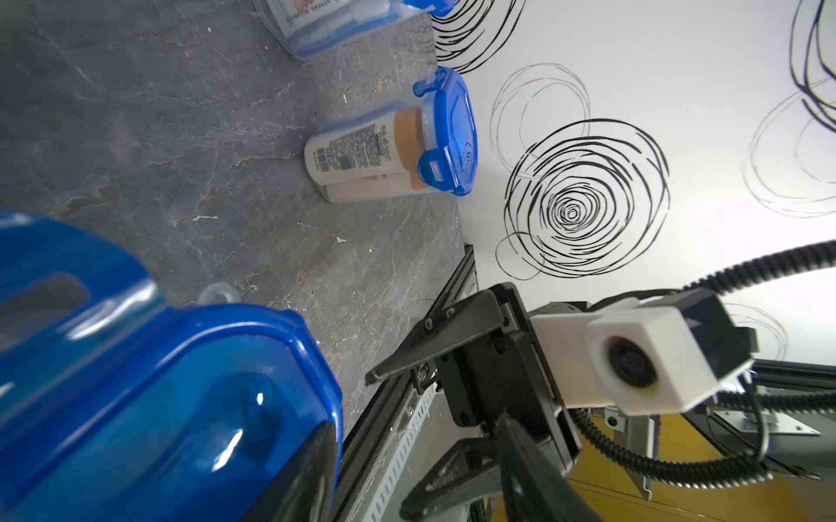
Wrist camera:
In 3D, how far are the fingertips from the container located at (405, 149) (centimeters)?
18.5 centimeters

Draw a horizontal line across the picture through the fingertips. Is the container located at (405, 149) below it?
no

